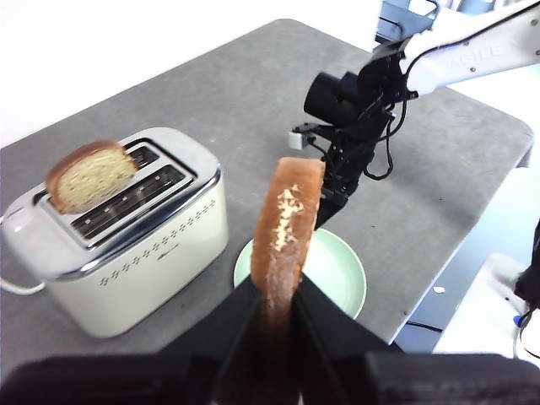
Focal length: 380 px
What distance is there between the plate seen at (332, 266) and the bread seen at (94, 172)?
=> 361 mm
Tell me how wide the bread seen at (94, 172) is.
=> 66 mm
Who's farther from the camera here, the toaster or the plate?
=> The plate
